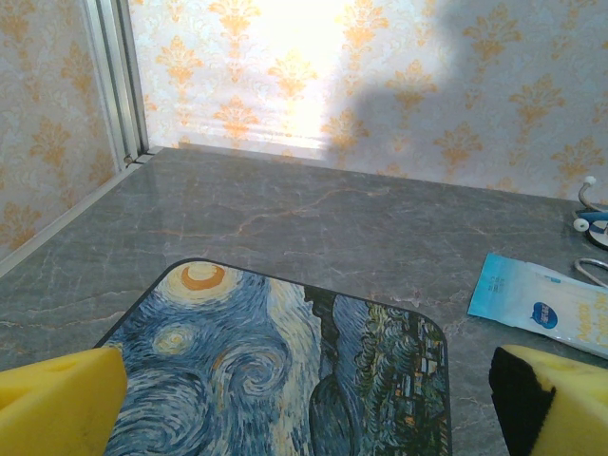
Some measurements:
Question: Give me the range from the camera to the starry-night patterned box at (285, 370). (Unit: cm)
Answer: 13.4

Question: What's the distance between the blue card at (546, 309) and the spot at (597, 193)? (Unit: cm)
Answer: 29.7

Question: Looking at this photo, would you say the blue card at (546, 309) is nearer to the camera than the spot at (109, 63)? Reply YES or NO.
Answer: YES

